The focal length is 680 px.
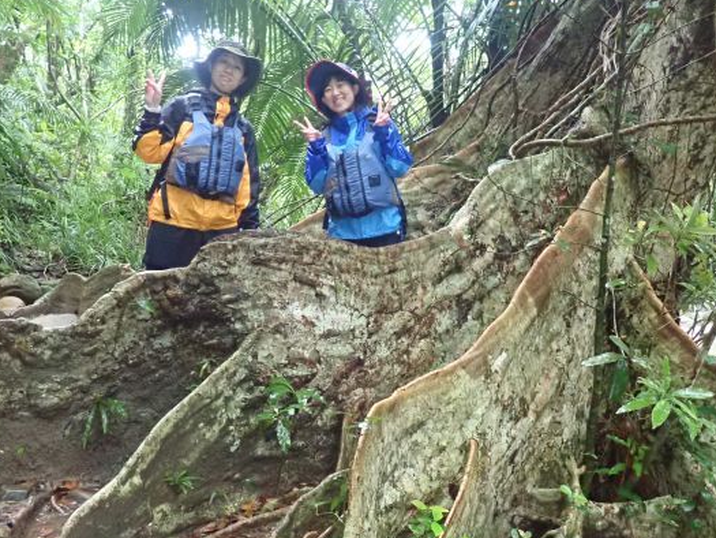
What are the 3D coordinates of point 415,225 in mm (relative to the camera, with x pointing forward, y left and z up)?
(4757, -395, 294)

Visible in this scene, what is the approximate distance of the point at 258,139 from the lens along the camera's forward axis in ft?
22.4

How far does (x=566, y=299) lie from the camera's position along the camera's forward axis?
3.53m

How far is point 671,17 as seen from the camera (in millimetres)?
4058

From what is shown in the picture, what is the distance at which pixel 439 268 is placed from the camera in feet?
12.3

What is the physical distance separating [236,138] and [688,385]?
2.76 meters

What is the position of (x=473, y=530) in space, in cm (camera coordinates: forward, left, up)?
(279, -48, -108)

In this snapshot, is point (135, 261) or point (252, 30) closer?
point (252, 30)

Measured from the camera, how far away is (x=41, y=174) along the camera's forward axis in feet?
30.9

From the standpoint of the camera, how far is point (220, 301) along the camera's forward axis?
11.3ft

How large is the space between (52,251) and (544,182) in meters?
6.28

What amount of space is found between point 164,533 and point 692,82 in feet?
12.2

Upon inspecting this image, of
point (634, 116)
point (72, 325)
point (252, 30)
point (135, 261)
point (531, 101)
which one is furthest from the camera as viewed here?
point (135, 261)

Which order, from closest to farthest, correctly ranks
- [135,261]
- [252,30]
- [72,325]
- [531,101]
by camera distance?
1. [72,325]
2. [531,101]
3. [252,30]
4. [135,261]

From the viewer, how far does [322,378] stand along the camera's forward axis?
3495 mm

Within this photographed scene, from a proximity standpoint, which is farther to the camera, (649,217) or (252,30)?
(252,30)

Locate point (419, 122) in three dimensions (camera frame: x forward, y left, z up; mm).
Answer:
(6246, -551, 1318)

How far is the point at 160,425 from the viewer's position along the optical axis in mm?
3008

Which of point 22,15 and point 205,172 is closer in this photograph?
point 205,172

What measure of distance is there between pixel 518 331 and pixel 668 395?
2.45 ft

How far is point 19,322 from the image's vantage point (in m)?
3.31

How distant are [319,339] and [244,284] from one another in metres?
0.48

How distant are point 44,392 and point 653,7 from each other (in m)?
3.38
